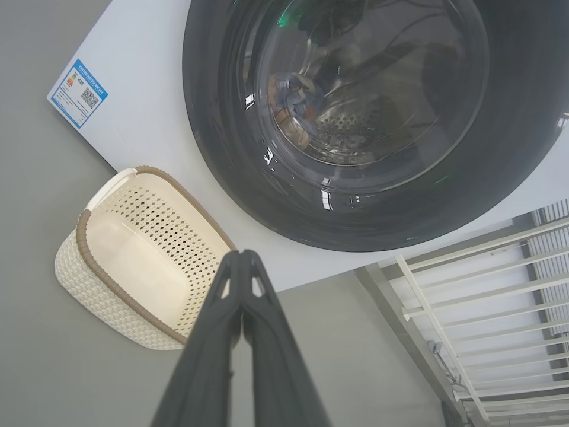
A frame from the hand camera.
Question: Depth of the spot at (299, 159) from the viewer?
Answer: 46.8 cm from the camera.

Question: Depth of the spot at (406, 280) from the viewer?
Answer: 170.8 cm from the camera.

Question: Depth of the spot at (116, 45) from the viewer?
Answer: 37.7 cm from the camera.

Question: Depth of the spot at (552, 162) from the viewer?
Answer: 40.4 cm from the camera.

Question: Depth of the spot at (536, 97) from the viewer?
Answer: 33.6 cm from the camera.

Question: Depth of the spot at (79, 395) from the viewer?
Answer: 33.2 cm from the camera.

